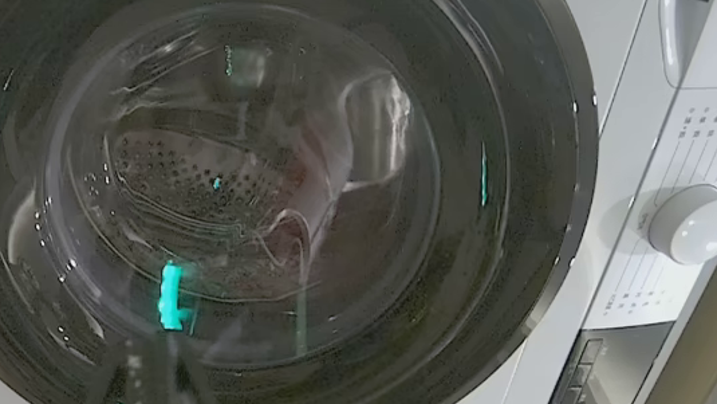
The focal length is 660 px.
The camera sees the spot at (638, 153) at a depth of 490 mm.
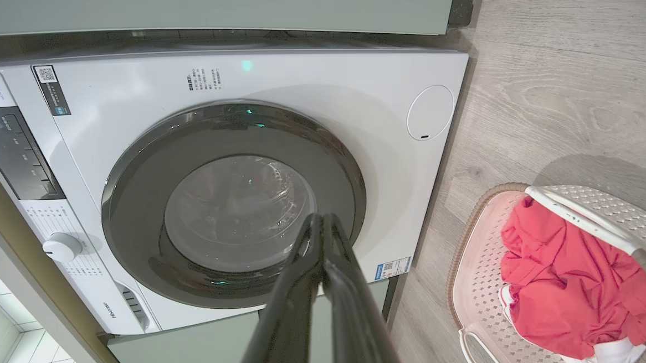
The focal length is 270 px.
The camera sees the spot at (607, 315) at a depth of 318 mm.
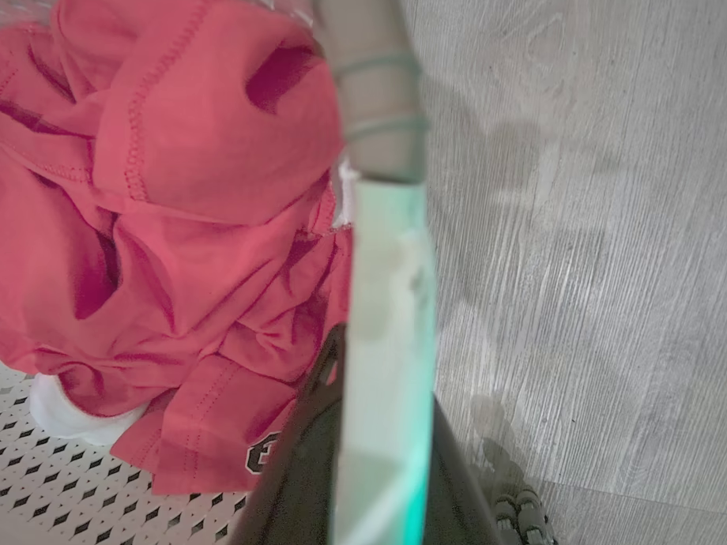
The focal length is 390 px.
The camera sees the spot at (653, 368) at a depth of 345 mm.
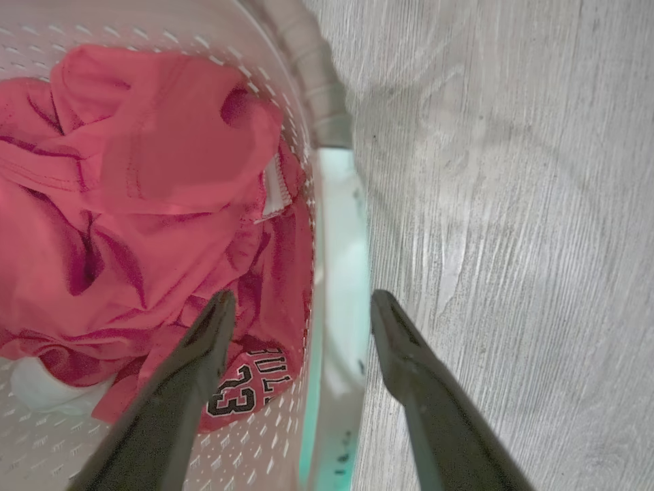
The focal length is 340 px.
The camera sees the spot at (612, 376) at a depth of 254 mm.
